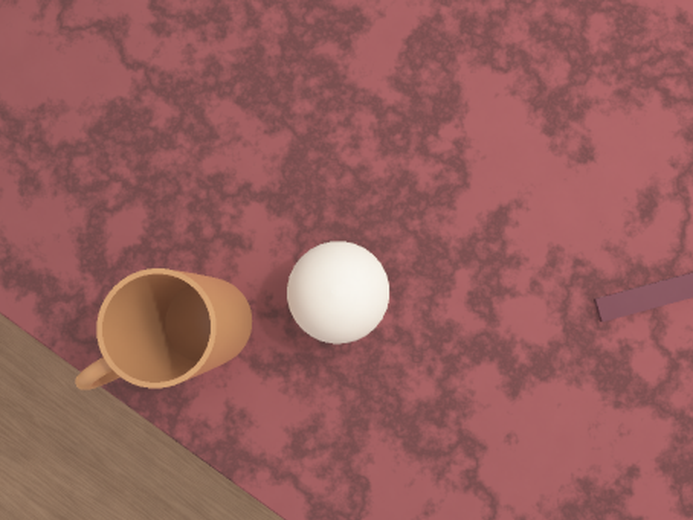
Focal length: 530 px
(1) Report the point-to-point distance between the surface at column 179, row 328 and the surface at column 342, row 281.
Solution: 14.9 cm.
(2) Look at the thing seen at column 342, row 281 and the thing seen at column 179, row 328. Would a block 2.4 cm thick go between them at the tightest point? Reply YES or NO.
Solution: YES.
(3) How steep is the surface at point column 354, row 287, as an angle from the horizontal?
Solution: 23 degrees.
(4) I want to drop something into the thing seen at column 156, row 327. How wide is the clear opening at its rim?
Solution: 6.4 cm.
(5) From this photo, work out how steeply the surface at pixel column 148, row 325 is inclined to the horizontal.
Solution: 89 degrees.
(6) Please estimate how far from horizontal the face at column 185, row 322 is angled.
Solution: 0 degrees.
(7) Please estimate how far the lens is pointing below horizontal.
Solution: 84 degrees.
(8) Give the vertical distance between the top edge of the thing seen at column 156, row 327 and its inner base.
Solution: 8.8 cm.
